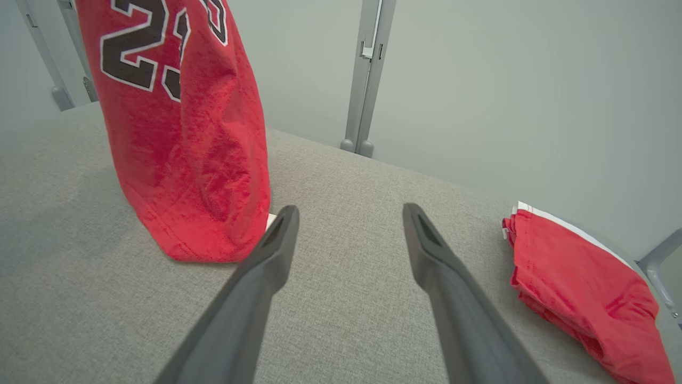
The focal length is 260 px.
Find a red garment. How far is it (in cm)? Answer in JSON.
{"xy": [188, 139], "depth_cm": 22.0}
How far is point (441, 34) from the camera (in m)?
0.567
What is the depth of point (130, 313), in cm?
21.1
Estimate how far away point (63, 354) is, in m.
0.186
